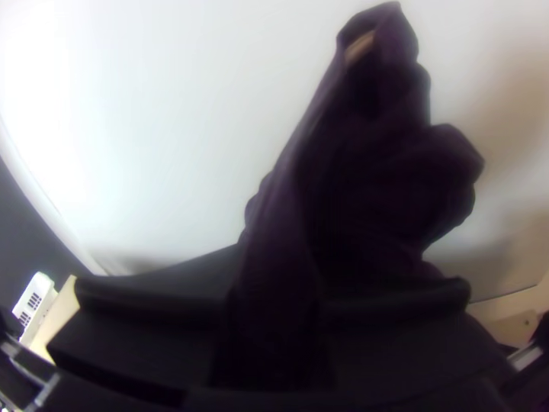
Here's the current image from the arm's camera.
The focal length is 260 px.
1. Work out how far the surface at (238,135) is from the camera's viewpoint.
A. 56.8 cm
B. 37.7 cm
B
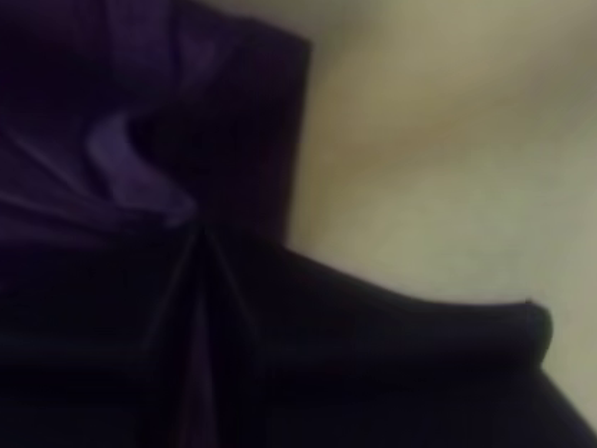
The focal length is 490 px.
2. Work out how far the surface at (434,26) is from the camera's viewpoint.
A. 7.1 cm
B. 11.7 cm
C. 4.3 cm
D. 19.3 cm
B
